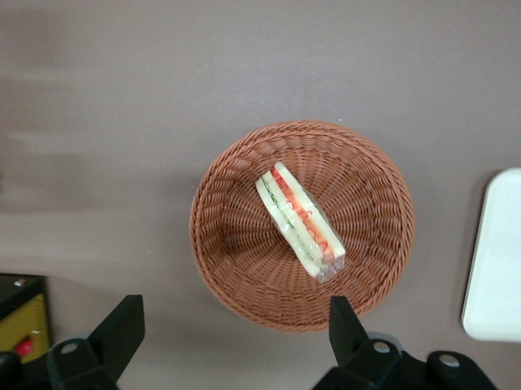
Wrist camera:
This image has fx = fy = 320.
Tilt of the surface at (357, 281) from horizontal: 55 deg
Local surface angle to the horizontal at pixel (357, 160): 64 deg
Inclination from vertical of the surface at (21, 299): 2 deg
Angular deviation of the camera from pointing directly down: 12 deg
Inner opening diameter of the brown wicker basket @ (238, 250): 27.2 cm
